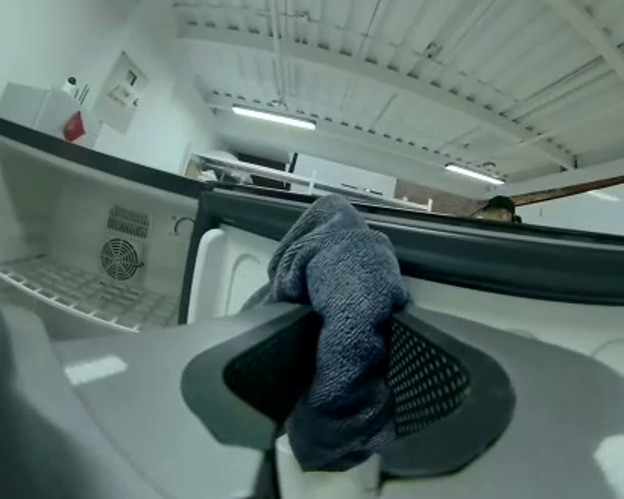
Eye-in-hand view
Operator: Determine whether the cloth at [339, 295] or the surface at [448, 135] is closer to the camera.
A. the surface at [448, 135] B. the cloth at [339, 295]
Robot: B
